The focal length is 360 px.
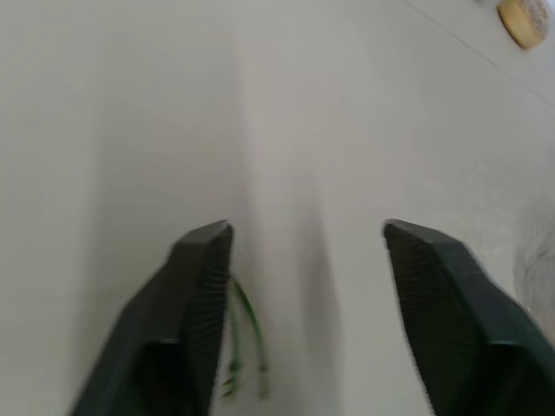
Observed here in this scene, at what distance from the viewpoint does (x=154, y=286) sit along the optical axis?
0.239 ft

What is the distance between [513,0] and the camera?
468 millimetres

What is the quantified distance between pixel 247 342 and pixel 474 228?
18.6cm

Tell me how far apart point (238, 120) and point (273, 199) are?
0.113 ft

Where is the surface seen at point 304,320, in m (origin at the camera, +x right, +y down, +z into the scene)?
(0.010, 0.041, 0.131)

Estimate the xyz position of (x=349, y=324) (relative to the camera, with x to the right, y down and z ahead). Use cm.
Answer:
(2.8, 4.6, 14.1)

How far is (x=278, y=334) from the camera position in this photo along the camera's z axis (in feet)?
0.400

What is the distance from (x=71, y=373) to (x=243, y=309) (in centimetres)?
5.0

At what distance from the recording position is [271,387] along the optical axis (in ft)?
0.371

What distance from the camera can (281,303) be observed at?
127 mm

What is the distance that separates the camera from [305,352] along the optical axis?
0.414 ft

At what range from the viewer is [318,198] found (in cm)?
15.5

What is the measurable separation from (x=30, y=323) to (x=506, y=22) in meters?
0.599

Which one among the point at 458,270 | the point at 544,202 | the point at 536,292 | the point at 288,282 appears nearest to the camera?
the point at 458,270

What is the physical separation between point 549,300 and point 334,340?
0.762 ft

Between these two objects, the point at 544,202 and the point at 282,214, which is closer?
the point at 282,214

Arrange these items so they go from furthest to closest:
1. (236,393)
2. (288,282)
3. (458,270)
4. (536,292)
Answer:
1. (536,292)
2. (288,282)
3. (236,393)
4. (458,270)

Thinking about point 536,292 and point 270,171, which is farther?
point 536,292

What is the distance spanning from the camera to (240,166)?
0.136 metres

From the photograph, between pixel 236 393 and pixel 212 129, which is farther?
pixel 212 129

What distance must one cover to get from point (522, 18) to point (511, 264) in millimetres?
391

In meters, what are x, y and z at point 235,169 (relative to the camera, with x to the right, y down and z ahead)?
(-0.016, -0.014, 0.134)

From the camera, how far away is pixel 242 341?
0.113m
